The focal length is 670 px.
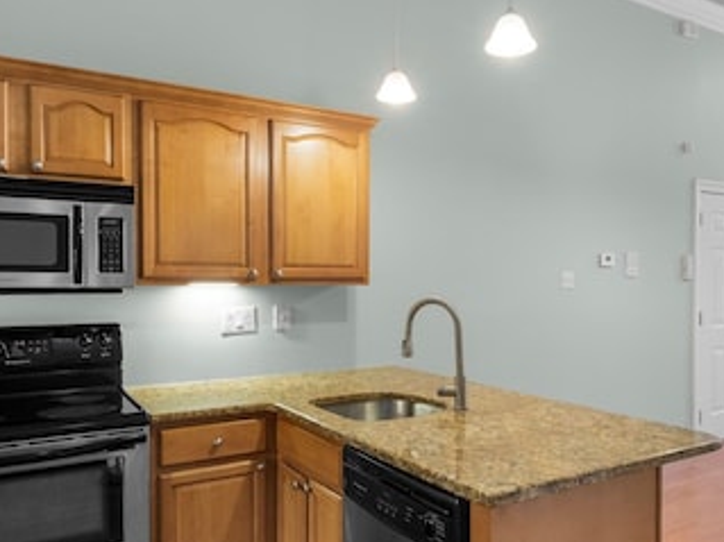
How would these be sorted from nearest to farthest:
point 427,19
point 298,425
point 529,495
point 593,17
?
point 529,495, point 298,425, point 427,19, point 593,17

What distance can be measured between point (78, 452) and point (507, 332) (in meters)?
2.51

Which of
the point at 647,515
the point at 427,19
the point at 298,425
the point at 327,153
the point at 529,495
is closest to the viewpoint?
the point at 529,495

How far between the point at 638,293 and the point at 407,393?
258cm

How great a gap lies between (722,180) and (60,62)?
4.64 metres

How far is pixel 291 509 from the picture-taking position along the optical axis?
8.31 ft

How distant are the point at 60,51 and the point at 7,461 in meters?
1.64

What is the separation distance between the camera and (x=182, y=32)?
308cm

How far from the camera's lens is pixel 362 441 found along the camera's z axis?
2.00 m

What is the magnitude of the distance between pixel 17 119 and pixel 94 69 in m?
0.57

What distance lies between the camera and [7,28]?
275cm

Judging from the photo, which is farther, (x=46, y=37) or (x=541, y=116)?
(x=541, y=116)

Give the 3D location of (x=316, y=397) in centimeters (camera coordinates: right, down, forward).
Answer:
(-17, 51, 273)

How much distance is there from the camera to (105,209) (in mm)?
2530

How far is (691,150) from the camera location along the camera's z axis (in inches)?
192

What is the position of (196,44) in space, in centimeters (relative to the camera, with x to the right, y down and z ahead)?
(-74, -104, 311)

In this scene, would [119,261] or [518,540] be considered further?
[119,261]

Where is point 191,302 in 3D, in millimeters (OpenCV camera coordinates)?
(-749, 141, 3074)

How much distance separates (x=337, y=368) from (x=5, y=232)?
5.34 ft

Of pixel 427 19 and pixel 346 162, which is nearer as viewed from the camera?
pixel 346 162

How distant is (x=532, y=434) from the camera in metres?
2.04

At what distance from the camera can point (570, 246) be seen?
168 inches

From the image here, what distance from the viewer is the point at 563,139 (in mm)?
4229
